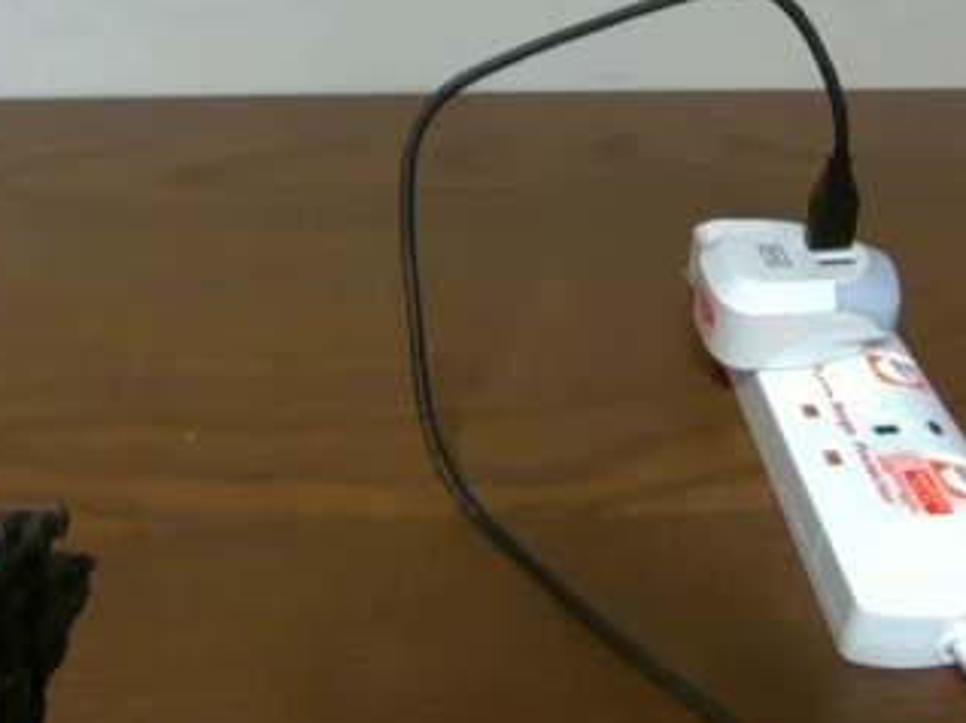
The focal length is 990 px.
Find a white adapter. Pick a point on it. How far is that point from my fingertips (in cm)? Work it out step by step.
Where the fingertips would meet: pixel (529, 600), depth ≈ 9.5 cm
White adapter: pixel (909, 533), depth ≈ 28.5 cm
Ahead = object depth - fingertip depth = 28.5 - 9.5 = 19.0 cm
Right of the fingertips ≈ 11.0 cm
Down from the fingertips ≈ 5.1 cm
Total distance = sqrt(ahead^2 + right^2 + down^2) = sqrt(19.0^2 + 11.0^2 + 5.1^2) = 22.5 cm
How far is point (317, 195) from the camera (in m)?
0.496
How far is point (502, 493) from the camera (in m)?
0.327
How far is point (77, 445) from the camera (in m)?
0.346
